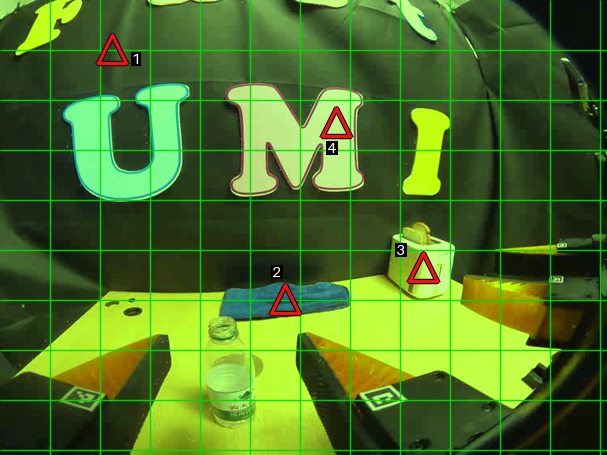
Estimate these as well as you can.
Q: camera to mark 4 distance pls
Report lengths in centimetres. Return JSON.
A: {"result_cm": 62.8}
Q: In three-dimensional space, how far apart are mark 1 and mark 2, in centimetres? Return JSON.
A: {"result_cm": 89.3}
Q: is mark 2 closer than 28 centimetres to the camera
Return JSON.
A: {"result": false}
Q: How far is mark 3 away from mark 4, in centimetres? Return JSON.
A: {"result_cm": 49.0}
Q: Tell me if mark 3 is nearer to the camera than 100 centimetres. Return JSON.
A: {"result": true}
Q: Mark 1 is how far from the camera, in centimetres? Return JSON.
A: {"result_cm": 37.9}
